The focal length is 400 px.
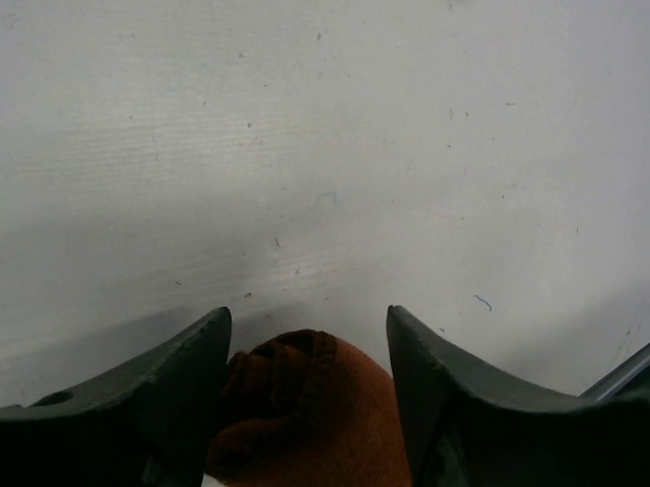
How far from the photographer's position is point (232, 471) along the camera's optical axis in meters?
0.139

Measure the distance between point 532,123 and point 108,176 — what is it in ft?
0.952

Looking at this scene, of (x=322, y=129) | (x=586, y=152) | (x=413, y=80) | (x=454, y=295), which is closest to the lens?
(x=322, y=129)

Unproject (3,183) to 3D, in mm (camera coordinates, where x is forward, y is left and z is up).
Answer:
(139, 117, 23)

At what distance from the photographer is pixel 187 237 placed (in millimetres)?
174

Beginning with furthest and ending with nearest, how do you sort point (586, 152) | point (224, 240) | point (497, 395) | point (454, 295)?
1. point (586, 152)
2. point (454, 295)
3. point (224, 240)
4. point (497, 395)

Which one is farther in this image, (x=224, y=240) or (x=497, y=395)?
(x=224, y=240)

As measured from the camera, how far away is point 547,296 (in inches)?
13.17

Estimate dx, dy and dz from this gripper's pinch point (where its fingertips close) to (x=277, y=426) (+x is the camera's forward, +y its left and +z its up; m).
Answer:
(-0.007, 0.011, -0.040)

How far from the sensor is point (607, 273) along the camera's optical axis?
38.9 centimetres

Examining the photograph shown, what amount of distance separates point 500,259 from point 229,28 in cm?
23.4

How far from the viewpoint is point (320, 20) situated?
199 mm

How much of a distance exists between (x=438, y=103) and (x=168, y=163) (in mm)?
167

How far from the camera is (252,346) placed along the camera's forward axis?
19.5cm

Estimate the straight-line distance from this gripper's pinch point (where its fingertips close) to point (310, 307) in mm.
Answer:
63

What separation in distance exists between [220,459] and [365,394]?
58 mm

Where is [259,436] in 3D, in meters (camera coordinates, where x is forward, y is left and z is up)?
(0.140, 0.026, -0.068)

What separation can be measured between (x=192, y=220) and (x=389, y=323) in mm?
96

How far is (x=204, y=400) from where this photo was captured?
114 mm

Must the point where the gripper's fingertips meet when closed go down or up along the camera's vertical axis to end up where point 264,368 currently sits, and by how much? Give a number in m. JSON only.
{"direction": "down", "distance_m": 0.023}

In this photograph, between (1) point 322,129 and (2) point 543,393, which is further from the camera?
(1) point 322,129

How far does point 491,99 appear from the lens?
27.3cm

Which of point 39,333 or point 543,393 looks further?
point 39,333

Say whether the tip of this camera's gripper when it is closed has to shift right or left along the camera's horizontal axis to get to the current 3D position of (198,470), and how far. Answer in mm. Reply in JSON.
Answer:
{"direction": "left", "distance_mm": 29}

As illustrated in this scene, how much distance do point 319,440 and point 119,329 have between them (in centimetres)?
9.3

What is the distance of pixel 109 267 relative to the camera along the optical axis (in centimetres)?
15.9

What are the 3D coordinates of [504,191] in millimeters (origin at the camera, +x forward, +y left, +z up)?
(289, -127, 41)
